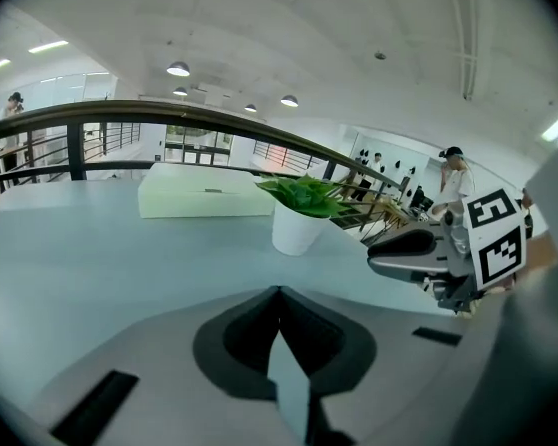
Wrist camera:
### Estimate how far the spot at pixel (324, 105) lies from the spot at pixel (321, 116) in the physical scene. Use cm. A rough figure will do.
About 37 cm.

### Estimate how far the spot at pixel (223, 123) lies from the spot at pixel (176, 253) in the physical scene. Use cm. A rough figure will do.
About 53 cm.

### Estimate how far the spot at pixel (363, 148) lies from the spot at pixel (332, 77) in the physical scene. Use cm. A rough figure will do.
About 274 cm.

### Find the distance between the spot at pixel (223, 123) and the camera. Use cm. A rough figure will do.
About 50 cm.

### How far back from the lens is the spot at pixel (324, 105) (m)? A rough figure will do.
About 3.90 m.

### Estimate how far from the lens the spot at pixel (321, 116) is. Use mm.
About 4105 mm.

